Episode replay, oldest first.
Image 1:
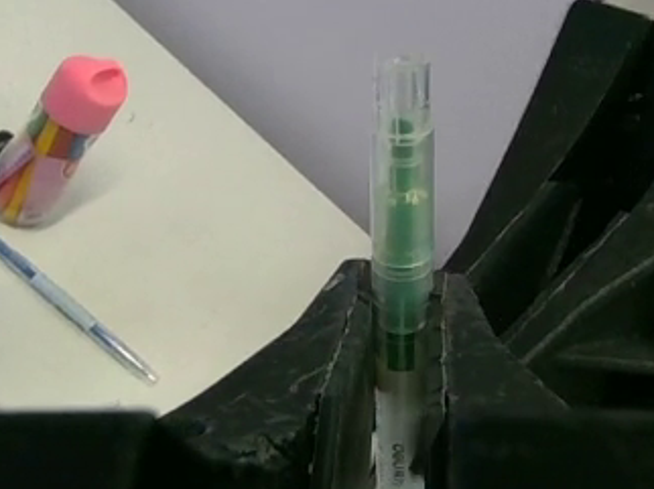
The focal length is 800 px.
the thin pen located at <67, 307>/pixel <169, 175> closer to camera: the thin pen located at <67, 307>
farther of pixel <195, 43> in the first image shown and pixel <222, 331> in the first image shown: pixel <195, 43> in the first image shown
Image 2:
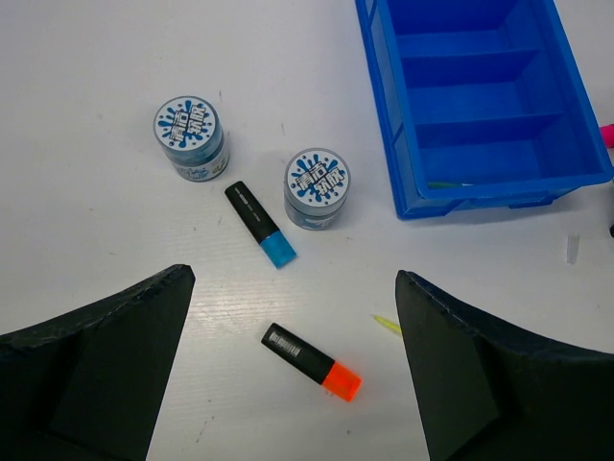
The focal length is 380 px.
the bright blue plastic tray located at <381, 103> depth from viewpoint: 17.2 inches
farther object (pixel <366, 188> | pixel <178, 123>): pixel <366, 188>
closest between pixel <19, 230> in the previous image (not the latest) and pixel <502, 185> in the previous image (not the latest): pixel <502, 185> in the previous image (not the latest)
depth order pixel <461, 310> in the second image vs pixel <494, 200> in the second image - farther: pixel <494, 200> in the second image
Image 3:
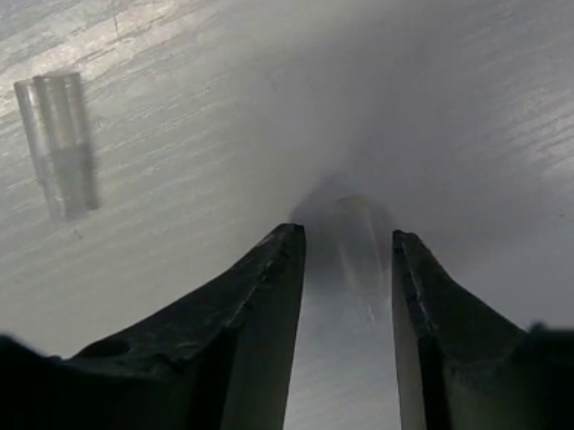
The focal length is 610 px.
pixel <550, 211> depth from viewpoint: 5.8 inches
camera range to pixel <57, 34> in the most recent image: 5.4 inches
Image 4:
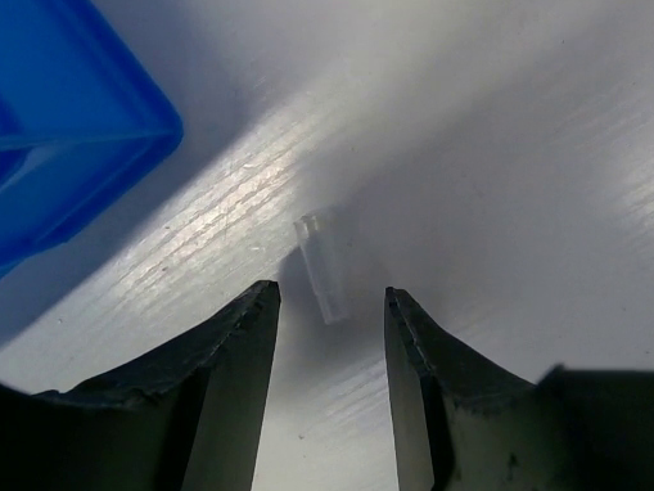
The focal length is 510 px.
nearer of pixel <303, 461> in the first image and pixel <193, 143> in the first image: pixel <303, 461> in the first image
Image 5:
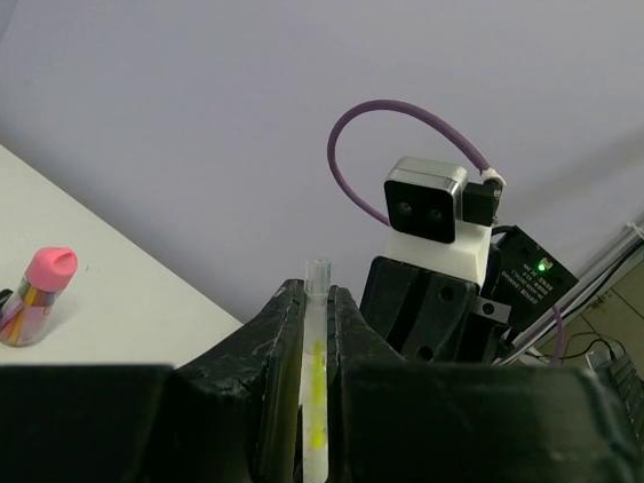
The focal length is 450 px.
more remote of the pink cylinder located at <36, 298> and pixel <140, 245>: pixel <140, 245>
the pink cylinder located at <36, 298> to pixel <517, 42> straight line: 27.4 inches
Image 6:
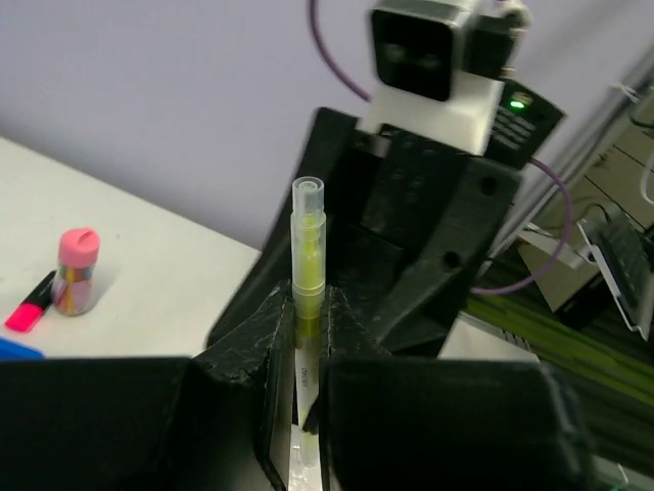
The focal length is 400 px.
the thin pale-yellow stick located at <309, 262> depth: 4.7 inches
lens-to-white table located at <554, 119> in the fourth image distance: 5.5 inches
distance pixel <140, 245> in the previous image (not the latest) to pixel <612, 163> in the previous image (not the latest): 31.8 inches
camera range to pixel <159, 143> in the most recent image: 29.8 inches
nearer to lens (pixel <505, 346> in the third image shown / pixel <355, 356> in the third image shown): pixel <505, 346> in the third image shown
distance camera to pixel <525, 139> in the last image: 8.8 inches
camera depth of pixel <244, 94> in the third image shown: 5.5 inches
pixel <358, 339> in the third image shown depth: 6.4 inches
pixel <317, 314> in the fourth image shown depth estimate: 6.3 inches
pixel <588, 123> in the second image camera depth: 14.7 inches
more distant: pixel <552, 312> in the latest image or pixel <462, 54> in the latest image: pixel <552, 312> in the latest image
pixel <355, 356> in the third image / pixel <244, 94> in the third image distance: 3.0 inches
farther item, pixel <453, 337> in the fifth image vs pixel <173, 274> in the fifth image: pixel <173, 274> in the fifth image
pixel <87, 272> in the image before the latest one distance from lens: 26.4 inches
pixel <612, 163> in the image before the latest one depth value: 26.1 inches
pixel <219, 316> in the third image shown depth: 3.6 inches
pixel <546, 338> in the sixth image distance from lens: 99.4 inches
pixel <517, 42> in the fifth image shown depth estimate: 24.9 inches
